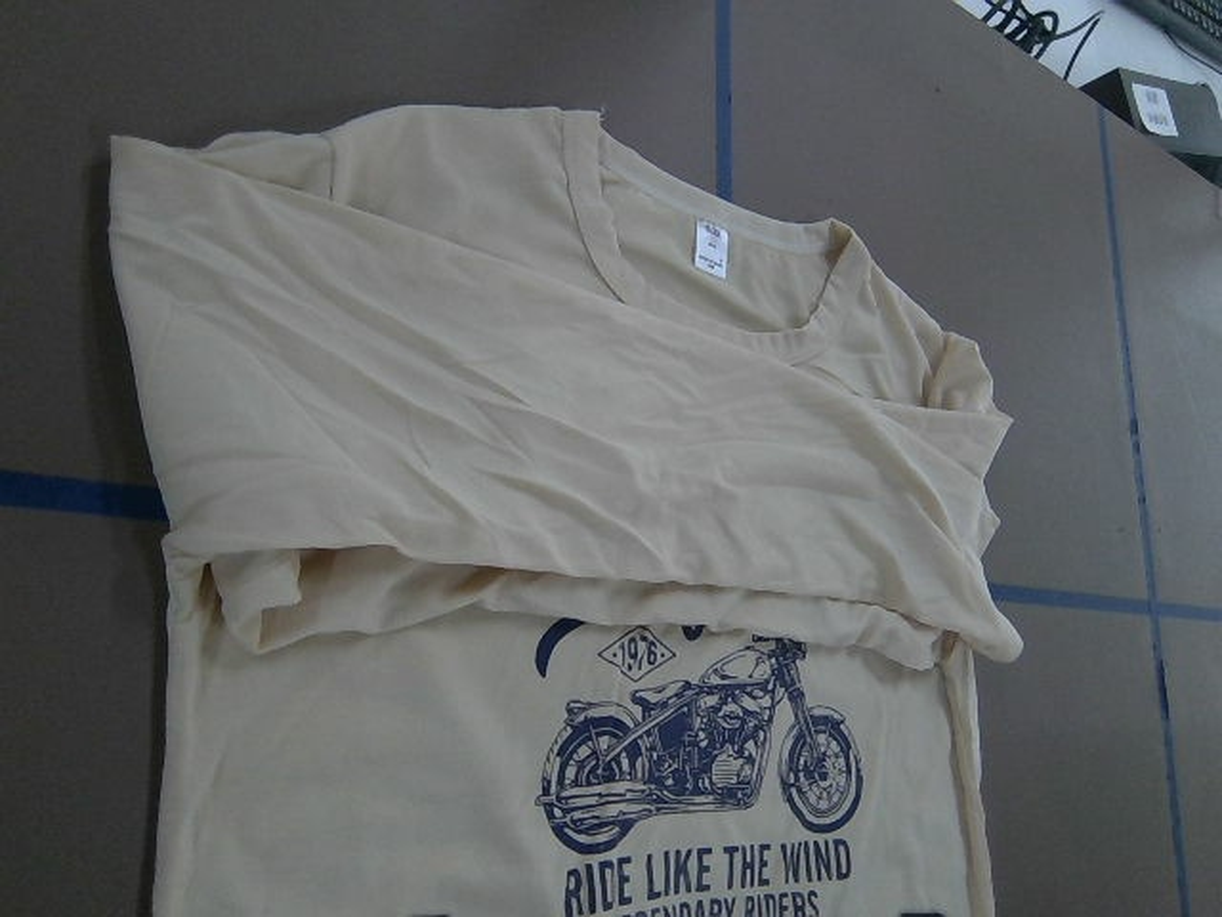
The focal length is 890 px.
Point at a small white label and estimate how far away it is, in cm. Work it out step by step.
Pixel: (711, 237)
Opposite edges: (710, 271), (713, 223)
Span in pixels = sqrt((713 - 710)^2 + (271 - 223)^2) = 48 px
Real span: about 2.4 cm
Depth = focal length * real span / span in pixels = 890 * 2.4 / 48 = 44.5 cm
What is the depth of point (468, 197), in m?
0.353
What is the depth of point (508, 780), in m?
0.321
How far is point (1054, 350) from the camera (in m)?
0.604
